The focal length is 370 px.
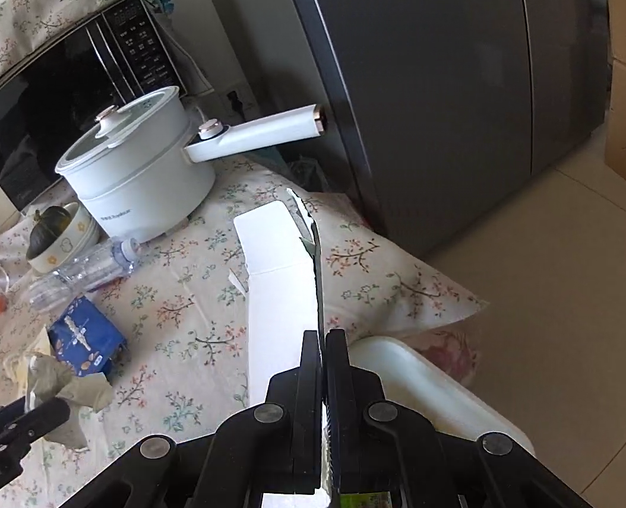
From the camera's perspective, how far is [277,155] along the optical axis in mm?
933

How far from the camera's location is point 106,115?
46.7cm

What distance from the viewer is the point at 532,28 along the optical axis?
503 millimetres

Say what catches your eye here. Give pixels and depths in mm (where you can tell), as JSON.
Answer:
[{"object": "white bin", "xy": [416, 381]}, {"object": "grey fridge", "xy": [411, 25], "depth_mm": 420}]

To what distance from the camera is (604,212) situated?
639mm

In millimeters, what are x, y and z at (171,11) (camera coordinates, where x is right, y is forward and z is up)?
(-348, 698, 586)

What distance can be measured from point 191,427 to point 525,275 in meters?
0.63

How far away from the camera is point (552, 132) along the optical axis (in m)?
0.69

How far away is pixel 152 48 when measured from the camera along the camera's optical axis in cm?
55.8

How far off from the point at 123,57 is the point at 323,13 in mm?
411

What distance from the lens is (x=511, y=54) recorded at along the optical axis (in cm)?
51.6

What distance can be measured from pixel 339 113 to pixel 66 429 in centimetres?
50.0

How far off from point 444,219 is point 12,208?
0.99m

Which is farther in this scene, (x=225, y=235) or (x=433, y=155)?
(x=433, y=155)

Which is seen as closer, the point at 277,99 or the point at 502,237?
the point at 502,237

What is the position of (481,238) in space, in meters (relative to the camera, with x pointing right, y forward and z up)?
(0.357, 0.716, 0.031)

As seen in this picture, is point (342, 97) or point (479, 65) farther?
point (479, 65)

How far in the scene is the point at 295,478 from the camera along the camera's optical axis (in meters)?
0.07
